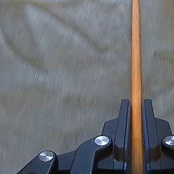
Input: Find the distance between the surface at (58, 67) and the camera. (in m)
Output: ~0.148 metres
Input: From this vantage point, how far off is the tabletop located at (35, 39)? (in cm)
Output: ~16.0 centimetres
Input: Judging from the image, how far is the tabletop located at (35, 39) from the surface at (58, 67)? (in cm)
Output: ~3.9 centimetres
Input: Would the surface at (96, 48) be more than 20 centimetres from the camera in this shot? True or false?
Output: false
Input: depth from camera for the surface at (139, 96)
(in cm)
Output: ~12.7 centimetres
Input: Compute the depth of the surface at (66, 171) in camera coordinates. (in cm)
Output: ~7.3 centimetres
